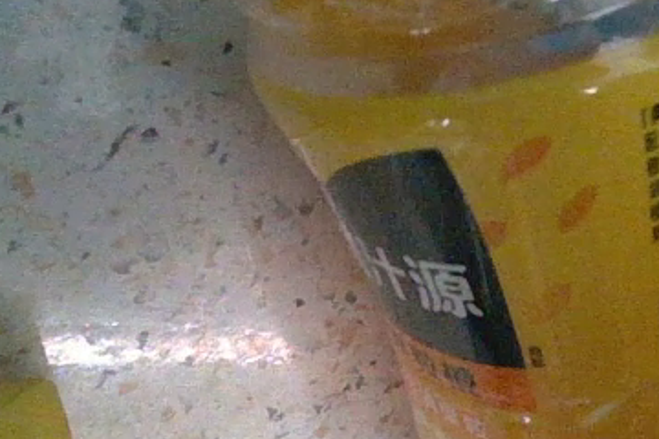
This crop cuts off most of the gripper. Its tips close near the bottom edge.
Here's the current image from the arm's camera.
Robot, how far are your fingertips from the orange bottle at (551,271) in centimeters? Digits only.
3.5

